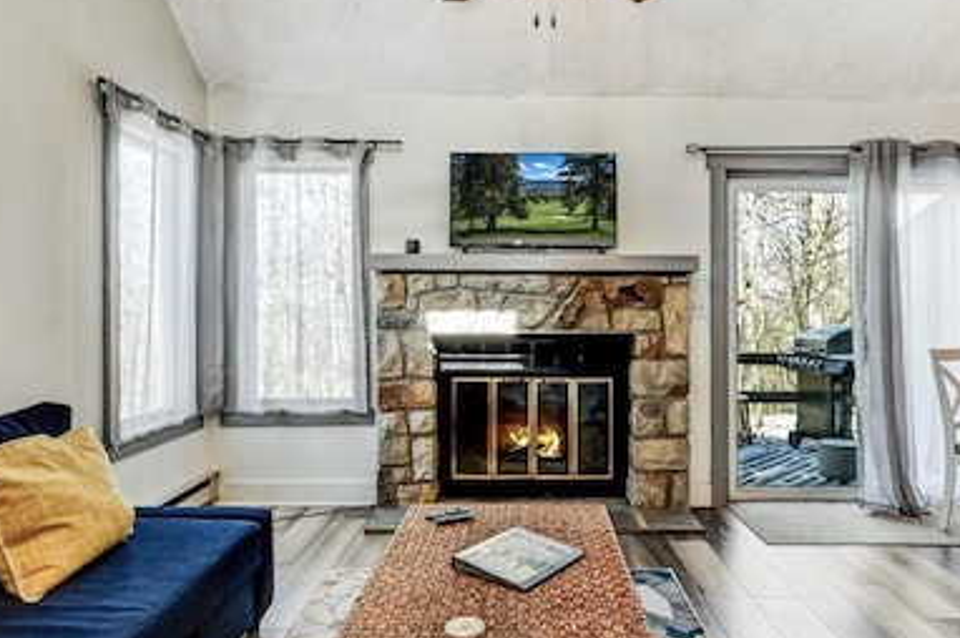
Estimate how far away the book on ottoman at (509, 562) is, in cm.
209.4
